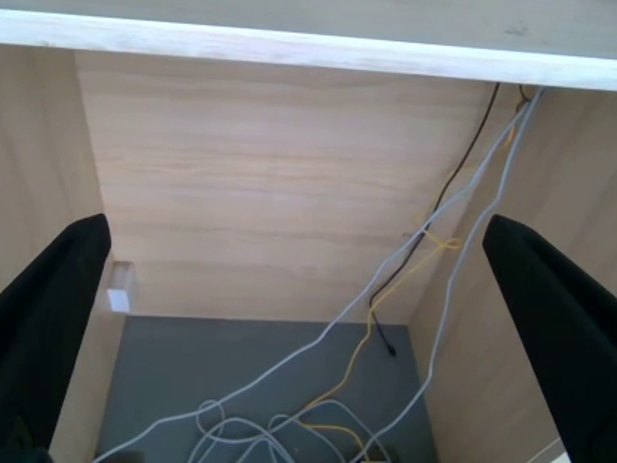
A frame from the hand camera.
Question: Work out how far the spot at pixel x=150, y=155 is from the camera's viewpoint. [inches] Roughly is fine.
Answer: approximately 33 in

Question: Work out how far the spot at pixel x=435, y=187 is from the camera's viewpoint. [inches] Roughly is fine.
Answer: approximately 39 in

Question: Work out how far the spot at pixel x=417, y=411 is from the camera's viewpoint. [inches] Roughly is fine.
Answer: approximately 45 in

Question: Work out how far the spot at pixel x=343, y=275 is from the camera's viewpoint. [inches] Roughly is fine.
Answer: approximately 44 in

